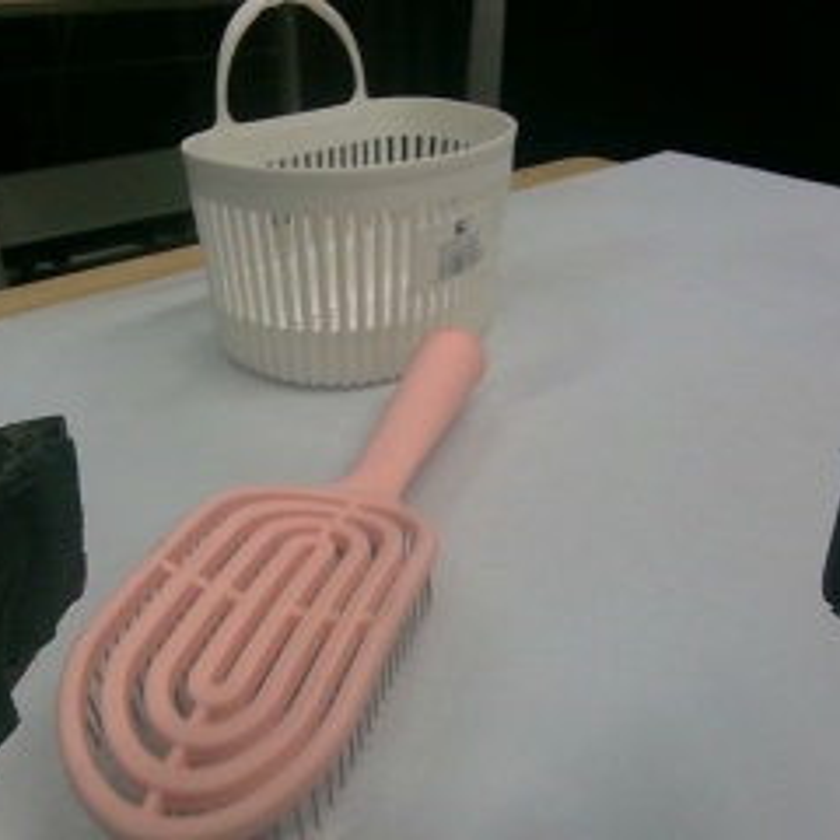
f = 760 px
In the OpenGL convention, where the camera looks down the negative z axis, which object has the more negative z value, the pink hairbrush or the hairbrush handle?
(A) the pink hairbrush
(B) the hairbrush handle
=> B
In a left-right flipped copy of this picture, which side would the pink hairbrush be on relative to the hairbrush handle, right or left?
(A) right
(B) left
=> A
If the photo were cut vertically halfway between the pink hairbrush and the hairbrush handle, would the hairbrush handle be on the left or right piece?
(A) left
(B) right
=> B
If you set aside whichever of the hairbrush handle and the pink hairbrush is farther from the camera, is the pink hairbrush what remains?
(A) no
(B) yes
=> B
If paint floods the photo upward from the bottom, does the hairbrush handle stay clear of it longer than the pink hairbrush?
(A) yes
(B) no
=> A
